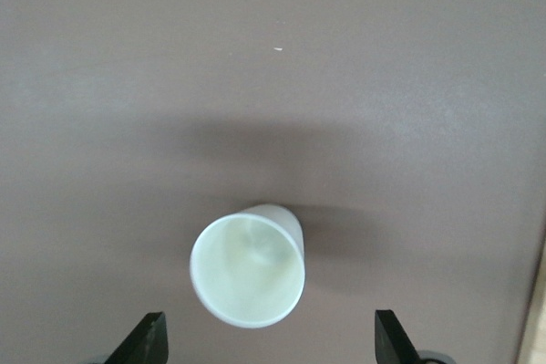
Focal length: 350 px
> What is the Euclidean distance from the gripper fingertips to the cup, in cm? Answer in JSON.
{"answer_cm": 14.1}
